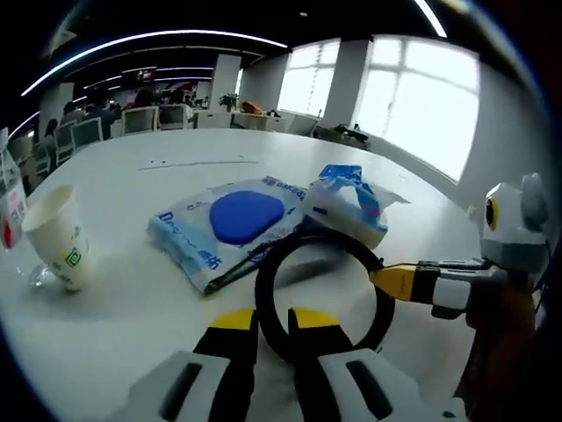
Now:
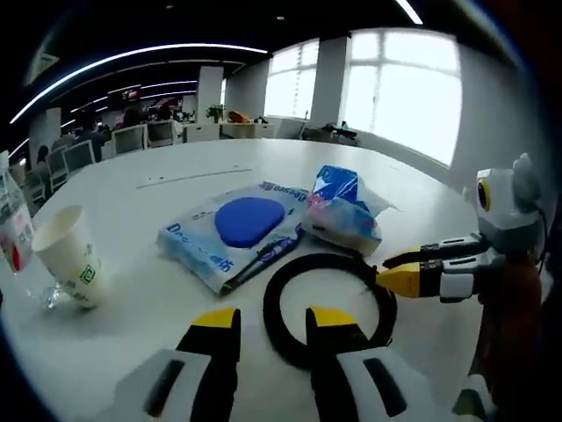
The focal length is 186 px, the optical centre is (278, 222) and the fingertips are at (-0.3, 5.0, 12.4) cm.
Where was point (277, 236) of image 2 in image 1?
[273, 235]
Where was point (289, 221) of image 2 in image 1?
[287, 220]
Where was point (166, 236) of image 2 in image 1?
[157, 225]
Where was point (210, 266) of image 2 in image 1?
[197, 262]
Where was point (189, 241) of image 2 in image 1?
[179, 232]
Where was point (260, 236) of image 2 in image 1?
[255, 234]
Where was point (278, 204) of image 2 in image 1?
[279, 201]
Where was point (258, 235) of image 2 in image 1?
[253, 232]
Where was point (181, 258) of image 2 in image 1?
[169, 249]
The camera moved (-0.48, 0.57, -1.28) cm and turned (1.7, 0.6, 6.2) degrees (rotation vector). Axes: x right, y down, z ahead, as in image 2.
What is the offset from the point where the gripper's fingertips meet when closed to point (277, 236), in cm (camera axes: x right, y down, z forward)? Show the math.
Match in image 1: (273, 235)
Lens distortion: small
Corrected for the turn = (273, 235) rotated by (-1.7, -0.6, -6.2) degrees = (273, 241)
Disparity in y = 241 - 236 = 5 px, too small to triangulate
Depth: about 22.4 cm
Right of the camera = (x - centre x) * depth / focal length = (277 - 278) * 22.4 / 186 = -0.1 cm
Down from the camera = (y - centre y) * depth / focal length = (236 - 222) * 22.4 / 186 = 1.7 cm
Offset = (right, down, depth) - fingertips = (-0.1, 1.7, 22.4) - (-0.3, 5.0, 12.4) = (0.2, -3.3, 10.0) cm
If I closed now, would that point be between the fingertips? no
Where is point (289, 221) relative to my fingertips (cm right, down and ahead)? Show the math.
Match in image 1: (287, 220)
Lens distortion: small
Corrected for the turn = (287, 220) rotated by (-1.7, -0.6, -6.2) degrees = (285, 225)
Disparity in x = 285 - 289 = -4 px, too small to triangulate
Depth: about 25.2 cm
Right of the camera = (x - centre x) * depth / focal length = (289 - 278) * 25.2 / 186 = 1.5 cm
Down from the camera = (y - centre y) * depth / focal length = (221 - 222) * 25.2 / 186 = -0.1 cm
Offset = (right, down, depth) - fingertips = (1.5, -0.1, 25.2) - (-0.3, 5.0, 12.4) = (1.8, -5.1, 12.8) cm
If I closed now, would that point be between the fingertips? no
